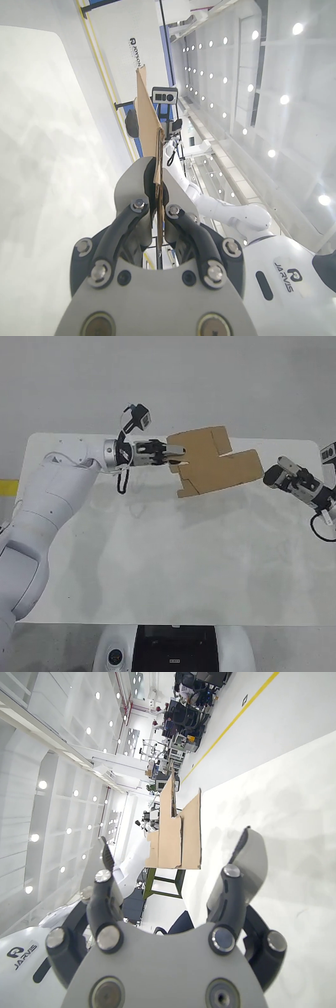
The picture puts the spot at pixel (24,756) at a depth of 3.58m.
Seen from the camera, of the spot at pixel (13,788) and the spot at pixel (307,873) the further one is the spot at pixel (13,788).
In this image, the depth of the spot at pixel (263,747) is roughly 1.43m.
The range from the camera to the spot at pixel (103,757) is 5.74m.
